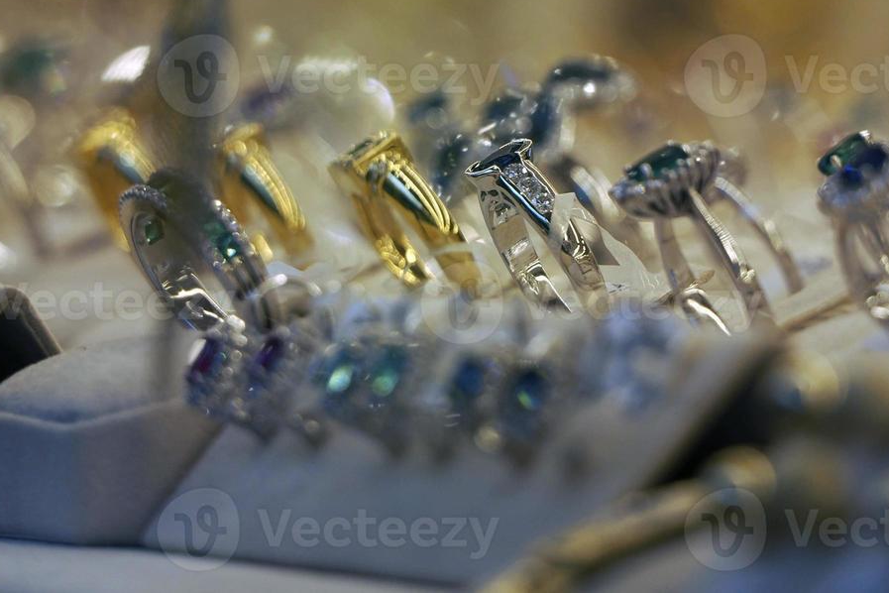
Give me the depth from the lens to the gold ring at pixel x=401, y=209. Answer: Roughly 0.228 m.
